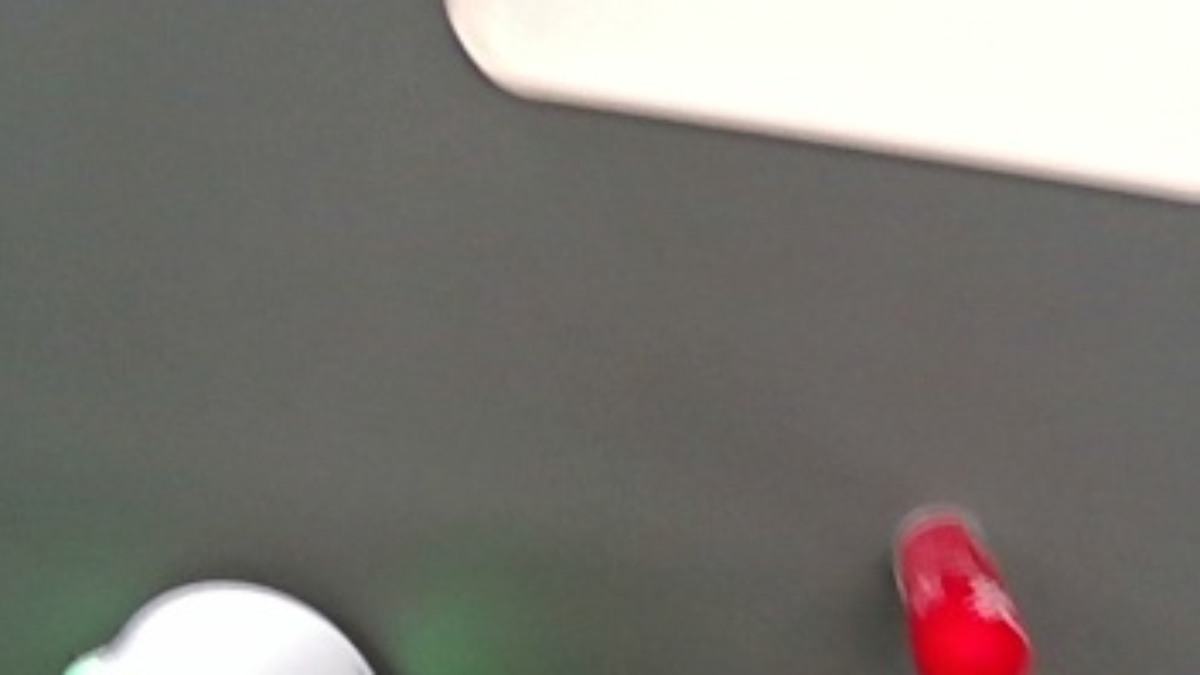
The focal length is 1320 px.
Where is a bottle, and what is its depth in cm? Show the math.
Location: (966, 628)
Endpoints: (915, 664), (1019, 622)
Apparent size = √((1019 - 915)² + (664 - 622)²) = 112 px
Physical size ≈ 4.9 cm
Distance from the camera = focal length · physical size / apparent size = 1320 · 4.9 / 112 = 57.8 cm
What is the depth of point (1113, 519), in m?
0.680
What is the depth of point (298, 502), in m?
0.665
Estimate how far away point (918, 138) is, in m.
0.605
